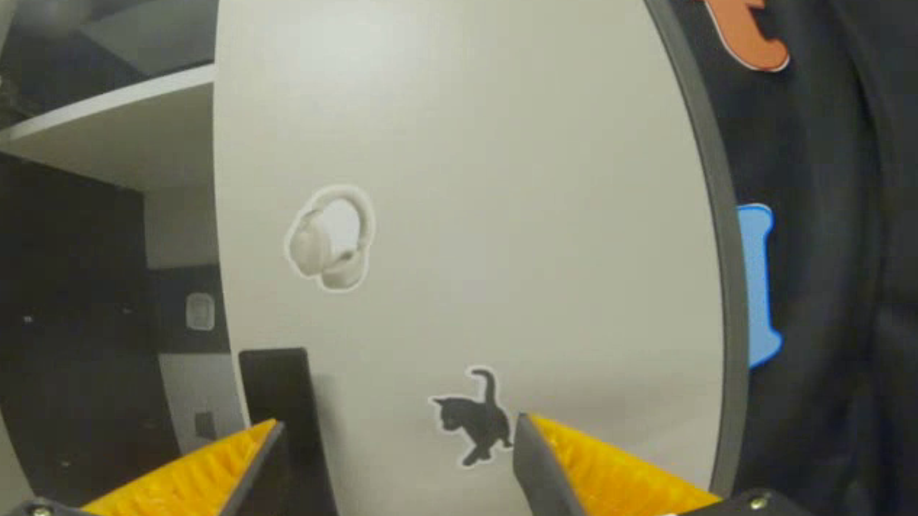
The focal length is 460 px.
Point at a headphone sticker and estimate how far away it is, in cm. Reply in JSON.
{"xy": [331, 231], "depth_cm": 21.2}
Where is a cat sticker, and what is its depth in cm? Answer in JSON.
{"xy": [467, 415], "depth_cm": 20.2}
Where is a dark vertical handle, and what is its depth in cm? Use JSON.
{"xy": [273, 368], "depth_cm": 17.2}
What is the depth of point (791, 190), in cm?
58.3
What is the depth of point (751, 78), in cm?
60.7
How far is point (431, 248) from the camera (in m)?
0.210
